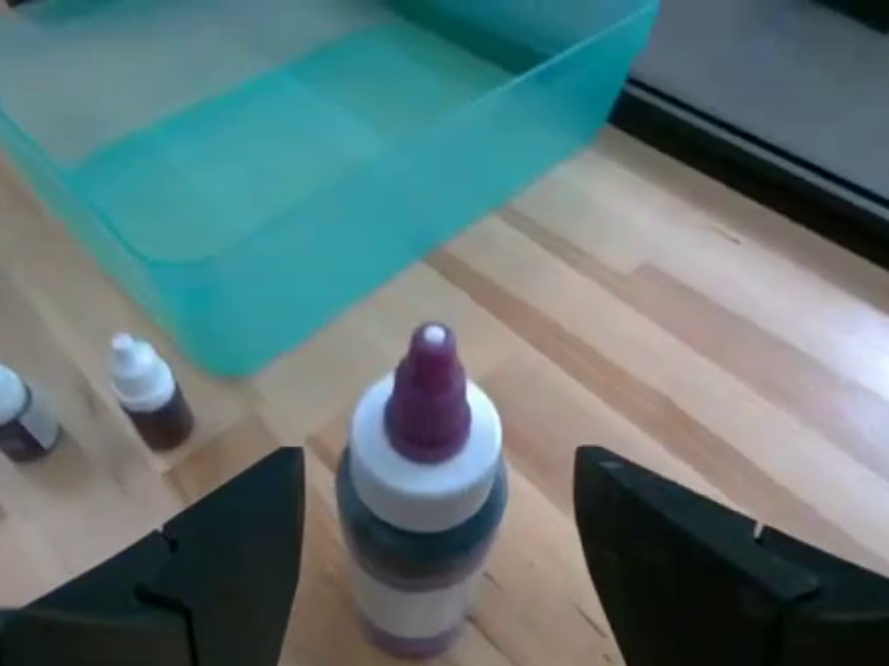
### Tell me whether the jaws would still fall short of the translucent green tray at (315, 160) once pushed 10 cm along their axis. Return a boolean.
true

### The translucent green tray at (315, 160): left or right of the hand?
left

### lateral delta fingertips to the purple-tipped bottle at (425, 499)
[cm]
left by 0.4 cm

